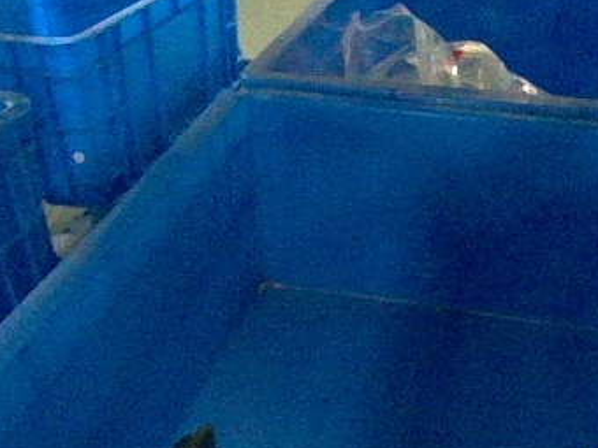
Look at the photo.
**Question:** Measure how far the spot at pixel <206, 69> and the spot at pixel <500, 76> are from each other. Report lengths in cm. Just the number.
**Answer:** 34.4

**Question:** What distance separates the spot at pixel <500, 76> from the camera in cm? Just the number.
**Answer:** 77.4

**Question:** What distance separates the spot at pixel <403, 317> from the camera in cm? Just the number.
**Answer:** 52.6

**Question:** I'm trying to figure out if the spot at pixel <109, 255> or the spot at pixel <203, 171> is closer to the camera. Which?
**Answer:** spot at pixel <109, 255>

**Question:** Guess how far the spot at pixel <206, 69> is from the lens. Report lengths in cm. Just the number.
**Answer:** 88.3

